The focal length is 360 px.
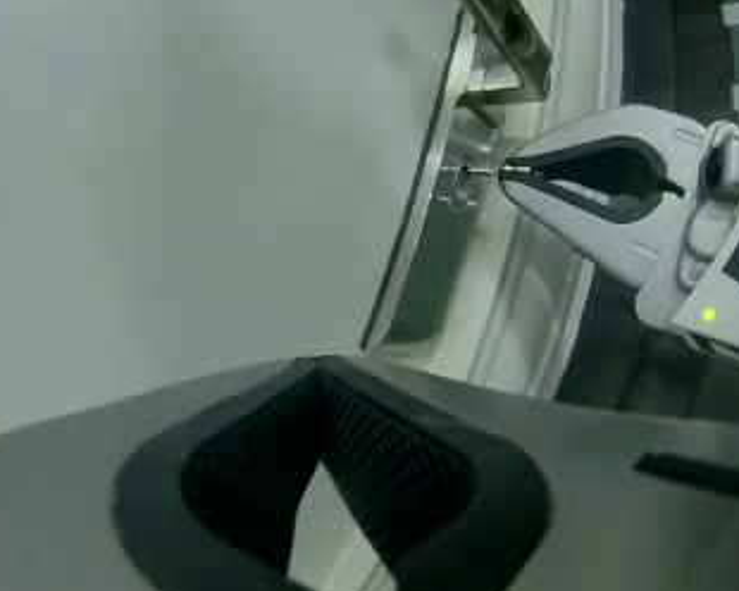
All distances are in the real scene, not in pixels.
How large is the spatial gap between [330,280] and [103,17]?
172 millimetres

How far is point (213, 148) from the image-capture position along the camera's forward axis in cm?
13.9

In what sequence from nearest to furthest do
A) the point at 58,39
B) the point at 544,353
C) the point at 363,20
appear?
1. the point at 58,39
2. the point at 363,20
3. the point at 544,353

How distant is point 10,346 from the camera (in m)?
0.111

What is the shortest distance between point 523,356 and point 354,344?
6.70 inches

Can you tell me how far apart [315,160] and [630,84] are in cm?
58.2

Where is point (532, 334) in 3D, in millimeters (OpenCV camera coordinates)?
(144, 39, 323)

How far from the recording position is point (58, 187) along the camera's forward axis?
0.103 m

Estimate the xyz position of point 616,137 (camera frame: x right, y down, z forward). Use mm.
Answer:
(138, -76, 167)

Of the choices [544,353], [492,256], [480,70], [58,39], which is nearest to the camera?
[58,39]

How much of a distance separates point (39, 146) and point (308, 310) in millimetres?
154

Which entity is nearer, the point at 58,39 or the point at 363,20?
the point at 58,39

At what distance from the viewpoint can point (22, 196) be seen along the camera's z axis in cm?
9.6

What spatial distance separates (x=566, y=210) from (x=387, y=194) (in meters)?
0.103

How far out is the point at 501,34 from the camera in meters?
0.162

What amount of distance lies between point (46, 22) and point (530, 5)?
37.9cm

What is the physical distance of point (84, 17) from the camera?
8.3 centimetres

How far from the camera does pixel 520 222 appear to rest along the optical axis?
281mm

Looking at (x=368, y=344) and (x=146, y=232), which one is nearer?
(x=146, y=232)

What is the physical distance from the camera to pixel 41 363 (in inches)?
4.78

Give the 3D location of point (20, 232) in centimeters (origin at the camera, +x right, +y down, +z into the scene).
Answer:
(-13.2, -1.5, 10.0)

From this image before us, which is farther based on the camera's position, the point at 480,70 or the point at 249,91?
the point at 480,70

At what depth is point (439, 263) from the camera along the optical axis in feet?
0.842
